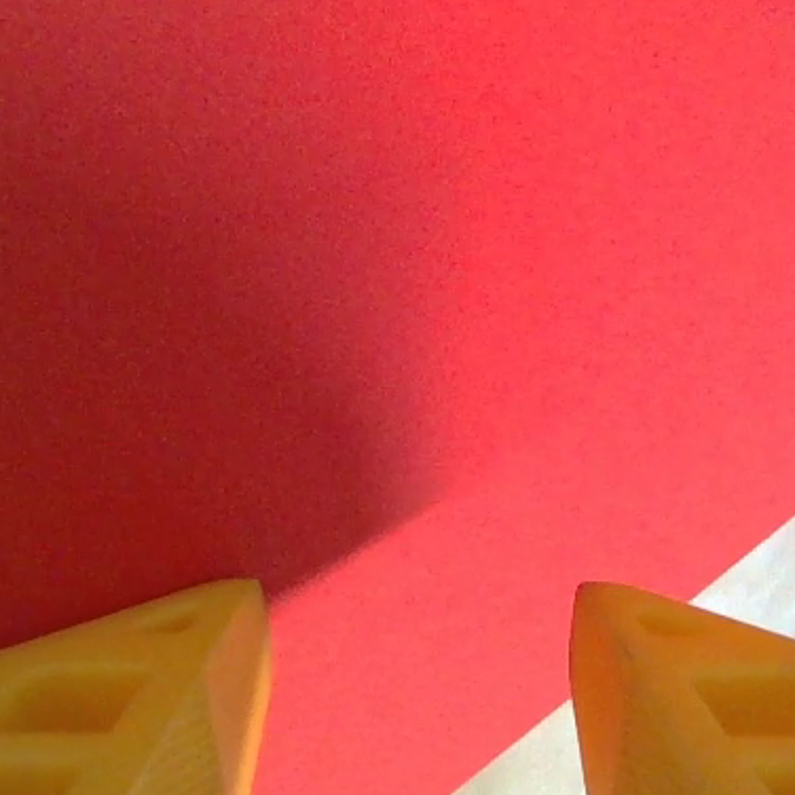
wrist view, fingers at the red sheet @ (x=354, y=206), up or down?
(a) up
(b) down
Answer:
a
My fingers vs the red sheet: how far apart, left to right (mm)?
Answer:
left: 7 millimeters
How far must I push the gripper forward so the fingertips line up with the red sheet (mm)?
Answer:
17 millimeters
